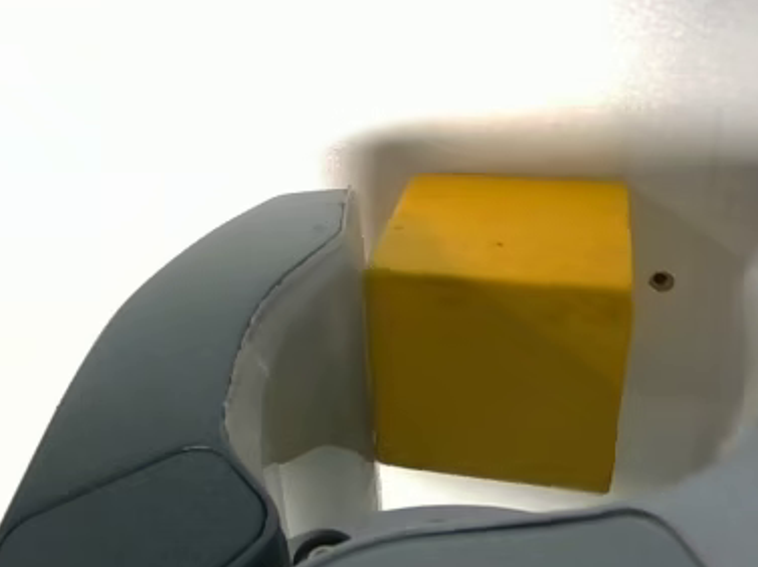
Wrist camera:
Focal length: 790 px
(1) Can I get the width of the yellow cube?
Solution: 0.038 metres
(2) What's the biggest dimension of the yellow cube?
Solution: 0.054 metres
